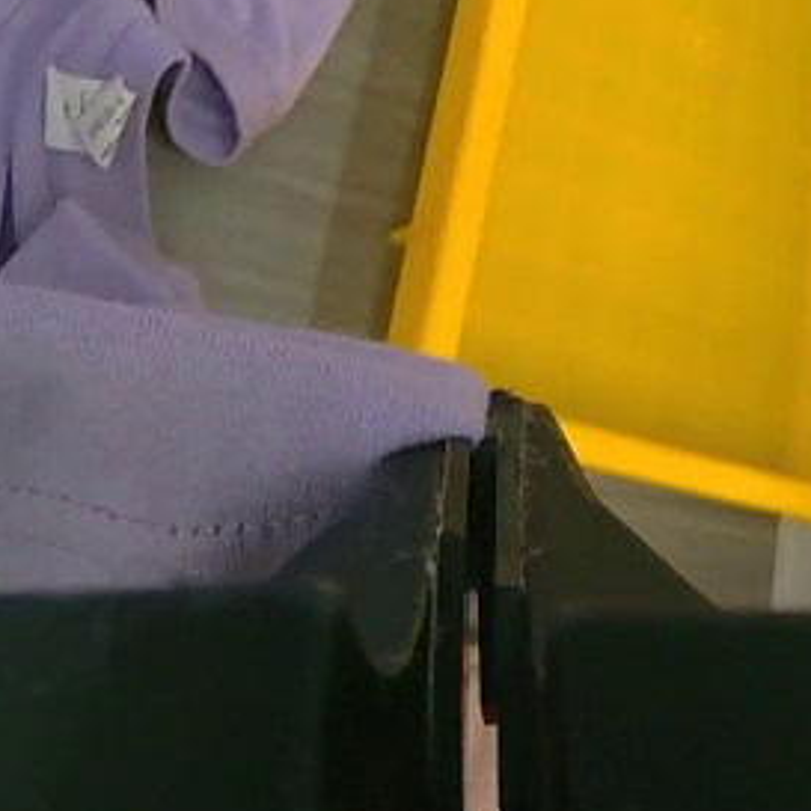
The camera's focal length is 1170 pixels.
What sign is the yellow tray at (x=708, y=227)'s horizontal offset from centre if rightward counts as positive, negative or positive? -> positive
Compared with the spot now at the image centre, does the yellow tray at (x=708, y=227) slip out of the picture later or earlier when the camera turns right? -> later
